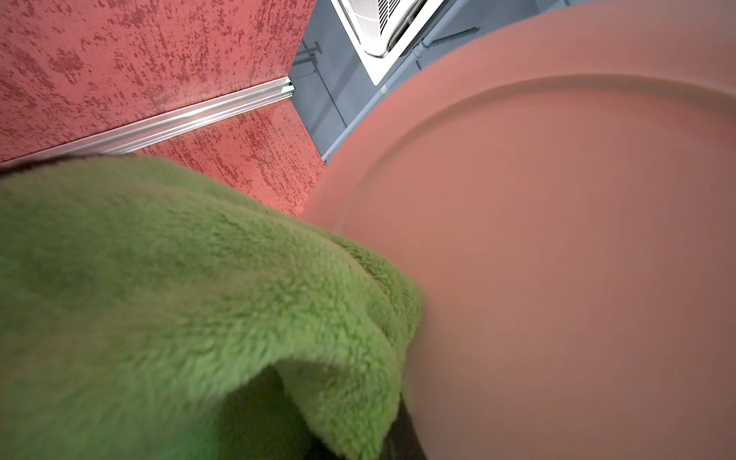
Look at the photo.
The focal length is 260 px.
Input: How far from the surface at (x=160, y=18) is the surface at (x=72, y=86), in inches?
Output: 6.4 inches.
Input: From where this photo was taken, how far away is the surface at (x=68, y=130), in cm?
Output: 43.6 centimetres.
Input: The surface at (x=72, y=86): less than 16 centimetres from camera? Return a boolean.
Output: False
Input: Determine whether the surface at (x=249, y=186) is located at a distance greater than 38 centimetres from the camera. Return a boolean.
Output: True
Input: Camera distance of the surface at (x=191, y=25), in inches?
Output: 14.9 inches.
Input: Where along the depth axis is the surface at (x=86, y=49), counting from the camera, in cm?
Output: 33.0 centimetres.
